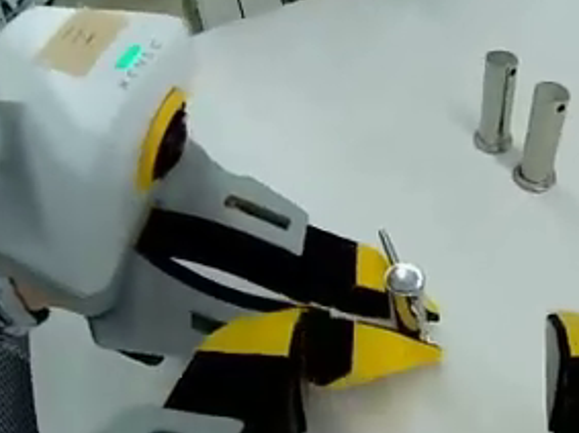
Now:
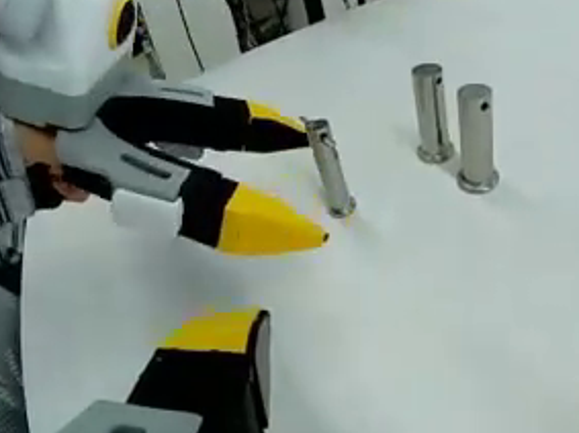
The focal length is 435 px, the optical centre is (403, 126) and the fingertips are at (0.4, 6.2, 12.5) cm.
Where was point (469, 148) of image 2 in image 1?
[533, 145]
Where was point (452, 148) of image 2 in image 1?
[512, 141]
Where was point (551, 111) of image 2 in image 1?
out of view
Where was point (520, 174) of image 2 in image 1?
[575, 178]
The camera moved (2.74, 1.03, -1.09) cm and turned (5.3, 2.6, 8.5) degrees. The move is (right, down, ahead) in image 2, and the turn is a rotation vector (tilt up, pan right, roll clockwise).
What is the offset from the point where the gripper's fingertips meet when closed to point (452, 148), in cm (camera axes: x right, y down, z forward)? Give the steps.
Match in image 1: (512, 141)
Lens distortion: small
With the camera's turn undone = (512, 141) rotated by (-5.3, -2.6, -8.5) degrees = (496, 166)
Parallax in x = 496 - 452 = 44 px
Pixels from centre = 496 - 403 = 93 px
Depth = (focal length * move right - pixels from centre * move ahead) / parallax = (435 * 2.74 - 93 * (-1.09)) / 44 = (1191.9 - (-101.37)) / 44 = 1293.27 / 44 = 29.4 cm
Right of the camera = (x - centre x) * depth / focal length = (452 - 403) * 29.4 / 435 = 3.3 cm
Down from the camera = (y - centre y) * depth / focal length = (148 - 126) * 29.4 / 435 = 1.5 cm
From the fingertips = (right, down, depth) - fingertips = (3.3, 1.5, 29.4) - (0.4, 6.2, 12.5) = (2.9, -4.7, 16.9) cm
Would the fingertips close on that exact spot? no
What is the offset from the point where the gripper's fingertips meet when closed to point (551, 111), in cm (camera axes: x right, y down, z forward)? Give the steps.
Match in image 1: out of view, so can't triangulate
Estimated depth ~ 32.5 cm
Right of the camera ~ 11.5 cm
Down from the camera ~ -1.2 cm
From the fingertips = (right, down, depth) - fingertips = (11.5, -1.2, 32.5) - (0.4, 6.2, 12.5) = (11.1, -7.4, 20.0) cm
Would the fingertips close on that exact spot? no
